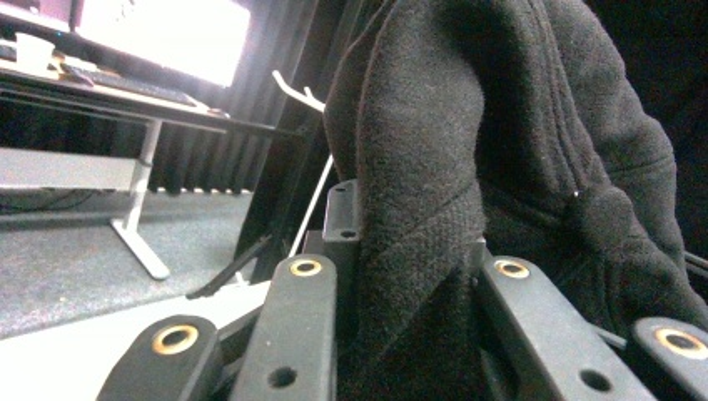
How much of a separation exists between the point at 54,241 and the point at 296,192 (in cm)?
102.9

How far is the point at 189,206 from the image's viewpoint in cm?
225.5

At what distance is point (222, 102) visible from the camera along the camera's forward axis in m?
2.087

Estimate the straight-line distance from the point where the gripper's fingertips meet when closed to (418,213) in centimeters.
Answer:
3.6

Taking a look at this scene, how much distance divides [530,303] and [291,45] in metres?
2.401

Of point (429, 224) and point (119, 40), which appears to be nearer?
point (429, 224)

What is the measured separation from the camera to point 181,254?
5.744ft

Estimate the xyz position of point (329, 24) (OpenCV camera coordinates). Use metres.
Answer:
(-0.087, -0.679, 1.391)

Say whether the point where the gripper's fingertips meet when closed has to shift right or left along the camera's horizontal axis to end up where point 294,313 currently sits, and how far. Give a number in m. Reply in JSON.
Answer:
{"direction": "left", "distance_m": 0.021}

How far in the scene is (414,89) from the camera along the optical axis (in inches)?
3.27

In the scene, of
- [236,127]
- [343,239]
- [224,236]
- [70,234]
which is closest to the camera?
[343,239]

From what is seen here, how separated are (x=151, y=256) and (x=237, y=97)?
1.038 m

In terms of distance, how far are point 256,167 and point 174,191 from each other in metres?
0.589

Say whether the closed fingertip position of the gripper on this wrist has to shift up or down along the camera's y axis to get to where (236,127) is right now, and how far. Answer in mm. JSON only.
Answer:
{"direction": "up", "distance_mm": 257}

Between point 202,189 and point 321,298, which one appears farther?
point 202,189

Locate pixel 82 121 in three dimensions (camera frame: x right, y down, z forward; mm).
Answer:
(-1243, -363, 1652)

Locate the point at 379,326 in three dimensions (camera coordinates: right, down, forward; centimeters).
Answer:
(0.6, 2.6, 7.3)

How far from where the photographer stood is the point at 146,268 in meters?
1.535

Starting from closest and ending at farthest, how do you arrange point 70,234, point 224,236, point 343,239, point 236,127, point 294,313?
point 294,313 → point 343,239 → point 236,127 → point 70,234 → point 224,236

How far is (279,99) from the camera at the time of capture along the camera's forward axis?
2.351 metres

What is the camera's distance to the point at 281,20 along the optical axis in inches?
82.51

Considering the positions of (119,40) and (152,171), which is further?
(152,171)

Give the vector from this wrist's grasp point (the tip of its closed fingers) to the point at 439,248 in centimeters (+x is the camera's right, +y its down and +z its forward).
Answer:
(0.8, 0.3, -3.7)

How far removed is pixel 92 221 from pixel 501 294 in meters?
2.094

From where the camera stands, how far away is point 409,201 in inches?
3.04

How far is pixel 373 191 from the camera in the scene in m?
0.079

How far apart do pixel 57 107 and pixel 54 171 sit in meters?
0.335
